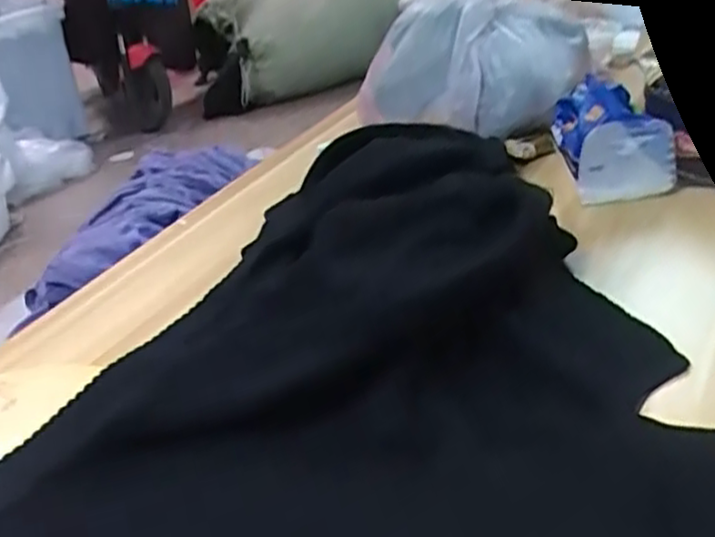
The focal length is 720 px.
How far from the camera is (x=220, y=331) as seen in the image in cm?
52.5

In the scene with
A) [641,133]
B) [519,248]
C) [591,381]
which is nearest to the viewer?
[591,381]

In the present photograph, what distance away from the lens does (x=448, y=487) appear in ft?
1.356

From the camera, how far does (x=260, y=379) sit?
18.93 inches

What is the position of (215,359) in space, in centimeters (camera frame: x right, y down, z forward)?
(-9.8, 6.3, 50.1)

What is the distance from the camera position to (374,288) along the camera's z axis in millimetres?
502

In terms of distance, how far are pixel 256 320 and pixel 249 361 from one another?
40mm

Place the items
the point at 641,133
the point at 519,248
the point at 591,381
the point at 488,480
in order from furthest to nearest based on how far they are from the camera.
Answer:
the point at 641,133
the point at 519,248
the point at 591,381
the point at 488,480

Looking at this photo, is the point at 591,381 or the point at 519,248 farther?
the point at 519,248

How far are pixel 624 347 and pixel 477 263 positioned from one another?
0.379ft

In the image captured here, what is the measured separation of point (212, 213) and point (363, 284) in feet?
1.051

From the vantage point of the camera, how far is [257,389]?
18.83 inches

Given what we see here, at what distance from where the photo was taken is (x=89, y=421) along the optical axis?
0.494 meters

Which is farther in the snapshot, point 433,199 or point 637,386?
point 433,199

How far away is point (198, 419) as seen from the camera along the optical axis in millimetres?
472

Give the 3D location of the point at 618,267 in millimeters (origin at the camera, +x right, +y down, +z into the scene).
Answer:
(213, -1, 592)

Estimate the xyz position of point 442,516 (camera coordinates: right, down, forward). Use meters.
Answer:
(0.047, 0.138, 0.402)

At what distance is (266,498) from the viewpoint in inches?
16.48

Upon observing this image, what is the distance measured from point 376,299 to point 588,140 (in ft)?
0.979

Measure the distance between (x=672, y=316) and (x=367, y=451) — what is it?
252 mm

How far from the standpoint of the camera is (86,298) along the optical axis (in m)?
0.663

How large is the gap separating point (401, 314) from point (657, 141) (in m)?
0.335

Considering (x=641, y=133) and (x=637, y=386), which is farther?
(x=641, y=133)
